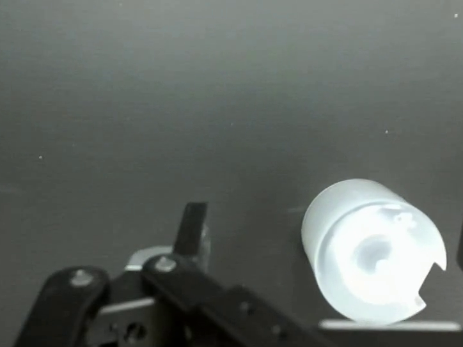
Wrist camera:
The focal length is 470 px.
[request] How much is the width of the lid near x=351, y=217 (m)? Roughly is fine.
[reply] 0.07 m.
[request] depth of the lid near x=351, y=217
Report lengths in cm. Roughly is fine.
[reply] 21 cm.
